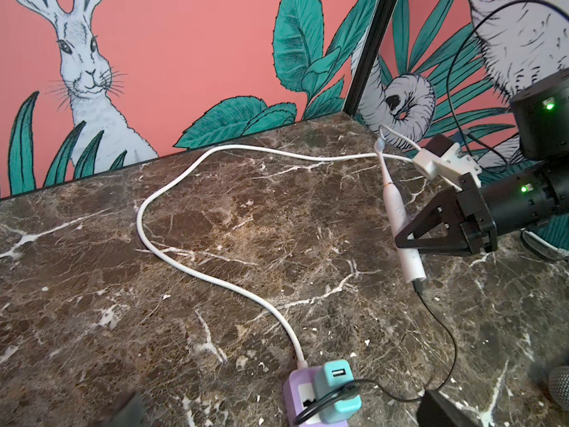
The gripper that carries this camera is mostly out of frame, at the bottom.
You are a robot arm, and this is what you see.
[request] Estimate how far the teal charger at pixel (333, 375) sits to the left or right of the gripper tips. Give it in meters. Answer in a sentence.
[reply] The lateral move that lines the hand up with the teal charger at pixel (333, 375) is 0.05 metres right.
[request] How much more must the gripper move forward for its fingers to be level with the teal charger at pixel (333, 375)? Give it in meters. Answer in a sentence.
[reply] Only counting the approach direction, the teal charger at pixel (333, 375) is forward of the fingertip plane by 0.11 metres.
